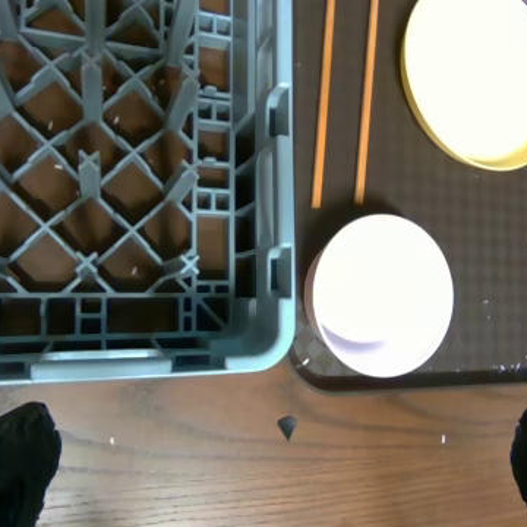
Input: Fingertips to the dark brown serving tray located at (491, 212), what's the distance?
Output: 41.8cm
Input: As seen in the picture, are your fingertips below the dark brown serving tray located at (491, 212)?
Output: yes
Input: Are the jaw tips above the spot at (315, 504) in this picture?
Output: yes
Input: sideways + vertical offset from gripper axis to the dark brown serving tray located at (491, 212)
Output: right 20.2cm; down 8.3cm
